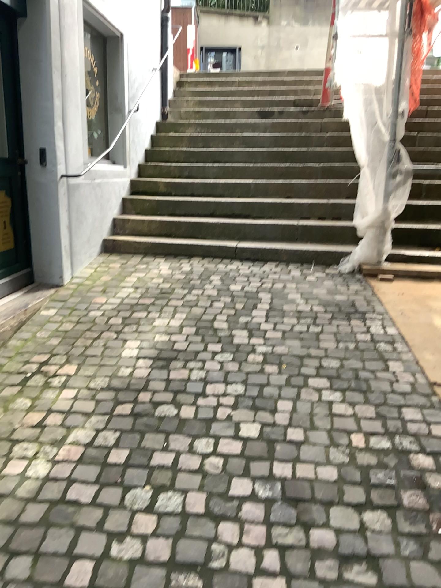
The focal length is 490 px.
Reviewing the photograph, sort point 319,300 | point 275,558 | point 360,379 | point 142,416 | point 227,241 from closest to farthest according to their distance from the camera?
point 275,558 → point 142,416 → point 360,379 → point 319,300 → point 227,241

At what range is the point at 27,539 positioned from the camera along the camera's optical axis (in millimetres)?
1607

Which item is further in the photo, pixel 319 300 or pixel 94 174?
pixel 94 174

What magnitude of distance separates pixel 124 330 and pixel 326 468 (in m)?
1.56

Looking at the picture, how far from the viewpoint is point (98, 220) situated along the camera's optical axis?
4.36m

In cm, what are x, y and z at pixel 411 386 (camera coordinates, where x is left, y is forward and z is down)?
(-95, 242, 49)

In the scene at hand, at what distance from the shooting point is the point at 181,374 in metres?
2.55

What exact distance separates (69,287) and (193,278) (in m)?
0.94

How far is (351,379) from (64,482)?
1430 millimetres

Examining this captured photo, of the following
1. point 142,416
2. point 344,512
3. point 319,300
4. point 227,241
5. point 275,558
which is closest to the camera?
point 275,558

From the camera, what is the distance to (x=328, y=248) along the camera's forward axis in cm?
427

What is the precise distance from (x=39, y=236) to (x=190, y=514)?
254 centimetres

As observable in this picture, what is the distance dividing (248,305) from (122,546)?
77.8 inches

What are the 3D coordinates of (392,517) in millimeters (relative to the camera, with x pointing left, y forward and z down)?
(-597, 1687, 790)

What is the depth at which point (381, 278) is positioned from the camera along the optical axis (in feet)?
12.3

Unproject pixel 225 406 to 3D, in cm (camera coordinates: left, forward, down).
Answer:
(-3, 229, 56)

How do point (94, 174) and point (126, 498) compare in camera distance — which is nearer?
point (126, 498)

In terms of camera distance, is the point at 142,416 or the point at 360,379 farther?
the point at 360,379

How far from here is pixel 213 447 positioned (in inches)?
79.6

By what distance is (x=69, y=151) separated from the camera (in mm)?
3727

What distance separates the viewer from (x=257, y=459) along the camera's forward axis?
1.96 meters

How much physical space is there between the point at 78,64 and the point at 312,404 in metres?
3.06

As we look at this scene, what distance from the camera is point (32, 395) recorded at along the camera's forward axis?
2387 mm
